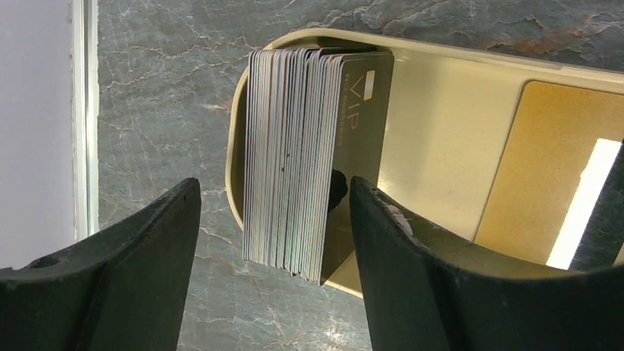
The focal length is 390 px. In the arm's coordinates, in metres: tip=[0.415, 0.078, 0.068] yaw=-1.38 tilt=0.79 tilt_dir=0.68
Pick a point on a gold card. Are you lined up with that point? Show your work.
Gold card: at (555, 164)
Where the gripper would land, going straight down: (273, 186)
Error right in the image: about 0.099 m
Error up in the image: about 0.007 m
Image right, in the arm's axes = (cos(yaw), sin(yaw)) = (cos(-1.38), sin(-1.38)) = (0.190, -0.982)
Image up, in the arm's axes = (-sin(yaw), cos(yaw)) = (0.982, 0.190)
Move = error right * image right + error up * image up = 0.099 * (0.190, -0.982) + 0.007 * (0.982, 0.190) = (0.026, -0.096) m
Goal = tip + move = (0.415, 0.078) + (0.026, -0.096) = (0.441, -0.018) m
Length of the move = sqrt(0.026^2 + (-0.096)^2) = 0.099 m
Lined up (within 0.02 m)? 0.099 >= 0.02, so no
